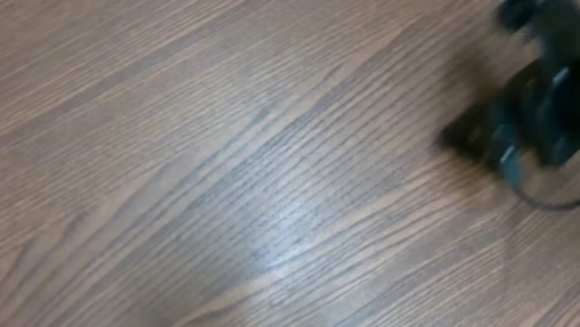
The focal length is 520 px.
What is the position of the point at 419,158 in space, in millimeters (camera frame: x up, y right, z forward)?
(4, 118, 469)

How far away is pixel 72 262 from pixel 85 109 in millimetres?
131

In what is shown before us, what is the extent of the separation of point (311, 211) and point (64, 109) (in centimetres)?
23.0

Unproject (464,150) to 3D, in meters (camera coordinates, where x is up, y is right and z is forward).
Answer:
(0.011, 0.161, 0.474)

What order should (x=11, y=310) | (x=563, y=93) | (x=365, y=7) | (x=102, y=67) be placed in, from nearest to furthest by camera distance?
1. (x=563, y=93)
2. (x=11, y=310)
3. (x=102, y=67)
4. (x=365, y=7)

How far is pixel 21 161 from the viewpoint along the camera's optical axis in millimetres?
440

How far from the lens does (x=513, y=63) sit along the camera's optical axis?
0.498 meters

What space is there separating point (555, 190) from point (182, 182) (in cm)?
34.0

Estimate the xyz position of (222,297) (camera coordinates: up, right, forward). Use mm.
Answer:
(-112, -57, 430)

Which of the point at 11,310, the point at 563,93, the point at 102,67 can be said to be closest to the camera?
the point at 563,93

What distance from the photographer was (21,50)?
460 mm

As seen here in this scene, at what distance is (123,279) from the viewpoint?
0.426 meters

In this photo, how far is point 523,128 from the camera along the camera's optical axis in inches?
14.57

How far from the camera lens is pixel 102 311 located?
419 mm

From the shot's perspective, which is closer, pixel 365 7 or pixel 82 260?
pixel 82 260

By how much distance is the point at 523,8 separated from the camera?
36.6 cm

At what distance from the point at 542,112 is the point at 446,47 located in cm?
15.5

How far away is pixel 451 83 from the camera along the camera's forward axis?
1.600 feet

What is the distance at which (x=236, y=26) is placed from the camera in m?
0.481

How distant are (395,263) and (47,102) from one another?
1.091 feet

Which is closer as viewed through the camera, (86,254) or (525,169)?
(86,254)

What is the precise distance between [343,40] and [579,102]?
21.5 centimetres

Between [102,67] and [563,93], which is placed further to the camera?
[102,67]
